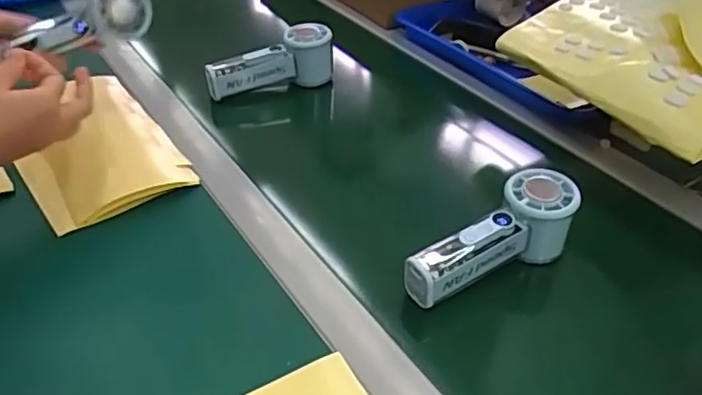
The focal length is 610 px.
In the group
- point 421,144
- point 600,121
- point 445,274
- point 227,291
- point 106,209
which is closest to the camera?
point 445,274

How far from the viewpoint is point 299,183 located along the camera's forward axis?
1.82 meters

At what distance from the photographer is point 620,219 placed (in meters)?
0.67

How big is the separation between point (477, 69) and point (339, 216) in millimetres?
1131

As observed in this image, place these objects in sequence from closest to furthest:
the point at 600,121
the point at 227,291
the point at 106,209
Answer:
1. the point at 106,209
2. the point at 227,291
3. the point at 600,121

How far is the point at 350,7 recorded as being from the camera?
0.92 meters

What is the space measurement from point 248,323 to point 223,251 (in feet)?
0.25

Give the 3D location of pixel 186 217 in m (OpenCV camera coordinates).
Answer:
(-0.152, 0.018, 0.560)

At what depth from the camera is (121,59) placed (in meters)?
0.68

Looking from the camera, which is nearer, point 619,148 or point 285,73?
point 619,148

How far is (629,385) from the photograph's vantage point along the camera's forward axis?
2.209 ft

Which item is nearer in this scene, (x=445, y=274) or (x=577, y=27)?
(x=445, y=274)

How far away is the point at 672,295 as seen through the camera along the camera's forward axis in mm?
637

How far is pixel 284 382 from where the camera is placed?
39.7cm

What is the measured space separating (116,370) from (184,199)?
17.4 centimetres

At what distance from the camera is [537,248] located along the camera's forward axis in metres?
0.49

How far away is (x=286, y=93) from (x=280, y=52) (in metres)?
0.06

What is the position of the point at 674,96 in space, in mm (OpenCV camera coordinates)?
(275, -86, 517)

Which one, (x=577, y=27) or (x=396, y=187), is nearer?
(x=577, y=27)

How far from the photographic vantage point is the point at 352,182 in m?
1.78

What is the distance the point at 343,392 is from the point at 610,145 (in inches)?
16.45

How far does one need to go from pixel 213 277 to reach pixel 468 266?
0.833 ft

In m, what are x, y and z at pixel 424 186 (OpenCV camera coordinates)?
(0.210, -0.032, 1.728)
